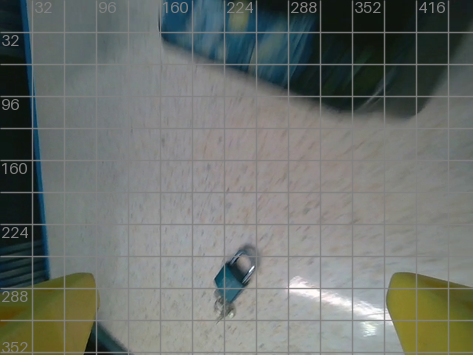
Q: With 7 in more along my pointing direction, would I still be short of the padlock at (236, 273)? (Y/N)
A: N
